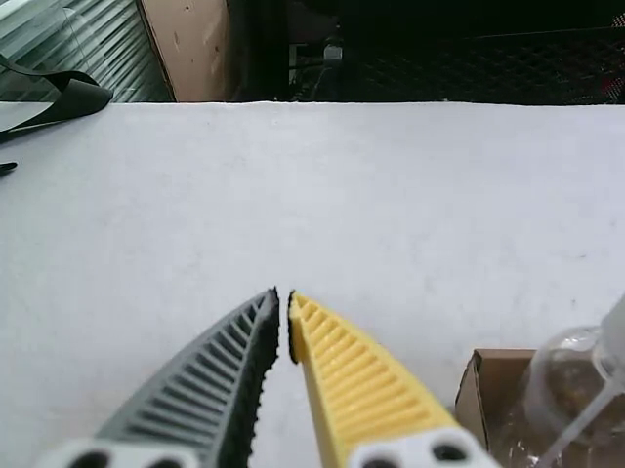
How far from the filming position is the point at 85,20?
0.957 metres

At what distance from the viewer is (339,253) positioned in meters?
0.299

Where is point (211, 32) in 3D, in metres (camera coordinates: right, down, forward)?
(-0.274, -0.568, 1.229)

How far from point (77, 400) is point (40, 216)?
7.31 inches

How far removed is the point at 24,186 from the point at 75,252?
120 millimetres

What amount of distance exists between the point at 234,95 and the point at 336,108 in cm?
109.5

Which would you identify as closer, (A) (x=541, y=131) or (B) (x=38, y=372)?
(B) (x=38, y=372)

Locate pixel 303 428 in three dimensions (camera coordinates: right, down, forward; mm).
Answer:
(-3, 96, 220)

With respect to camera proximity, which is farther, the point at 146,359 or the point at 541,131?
the point at 541,131

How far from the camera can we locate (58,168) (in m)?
0.414

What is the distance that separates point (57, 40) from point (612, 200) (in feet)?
3.309

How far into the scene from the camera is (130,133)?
1.459ft

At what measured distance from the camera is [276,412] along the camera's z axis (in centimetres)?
22.7

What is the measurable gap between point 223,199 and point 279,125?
0.111 metres

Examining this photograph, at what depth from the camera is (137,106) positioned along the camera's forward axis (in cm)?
48.4

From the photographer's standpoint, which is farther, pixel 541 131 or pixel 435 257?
pixel 541 131

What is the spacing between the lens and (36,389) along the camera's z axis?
253 mm

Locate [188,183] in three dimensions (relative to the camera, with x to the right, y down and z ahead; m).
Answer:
(-0.103, -0.045, 0.374)

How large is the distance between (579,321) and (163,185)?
31.6 centimetres

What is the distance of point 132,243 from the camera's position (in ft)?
1.084

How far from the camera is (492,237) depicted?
29.1 cm
